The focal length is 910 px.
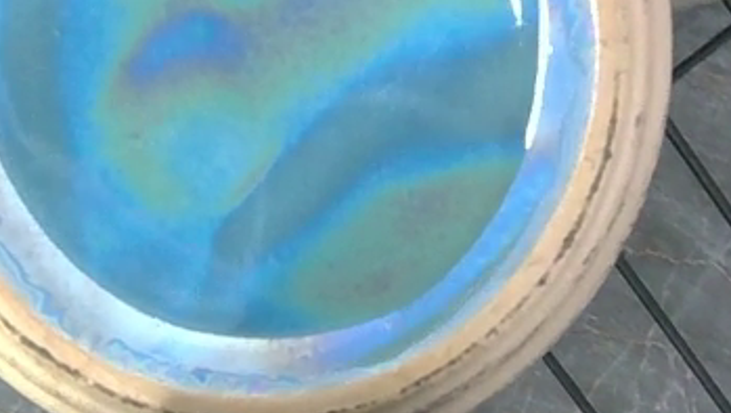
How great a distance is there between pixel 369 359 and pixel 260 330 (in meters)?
0.01

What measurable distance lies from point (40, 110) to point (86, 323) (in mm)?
21

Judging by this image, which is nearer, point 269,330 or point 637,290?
point 269,330

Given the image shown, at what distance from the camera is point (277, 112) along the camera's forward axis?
8.6cm

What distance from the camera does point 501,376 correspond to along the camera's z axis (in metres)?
0.09

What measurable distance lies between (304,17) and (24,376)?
0.148 feet

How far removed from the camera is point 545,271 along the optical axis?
0.09 meters

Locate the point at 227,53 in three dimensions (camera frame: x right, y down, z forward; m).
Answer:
(-0.013, -0.014, 0.086)

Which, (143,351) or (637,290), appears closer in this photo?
(143,351)

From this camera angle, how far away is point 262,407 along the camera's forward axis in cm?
8.9

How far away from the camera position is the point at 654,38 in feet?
0.30

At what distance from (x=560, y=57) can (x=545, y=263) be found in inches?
0.77

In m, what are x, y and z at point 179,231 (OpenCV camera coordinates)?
(-0.018, 0.003, 0.087)

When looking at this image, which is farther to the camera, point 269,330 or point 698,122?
point 698,122

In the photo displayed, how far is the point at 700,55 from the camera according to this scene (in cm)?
23.0

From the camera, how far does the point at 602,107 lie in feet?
0.30

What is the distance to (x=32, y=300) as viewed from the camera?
0.09 m

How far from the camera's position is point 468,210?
0.09 metres

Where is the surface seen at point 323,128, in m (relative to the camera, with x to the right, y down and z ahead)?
(-0.004, -0.007, 0.087)

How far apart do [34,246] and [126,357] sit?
14 mm
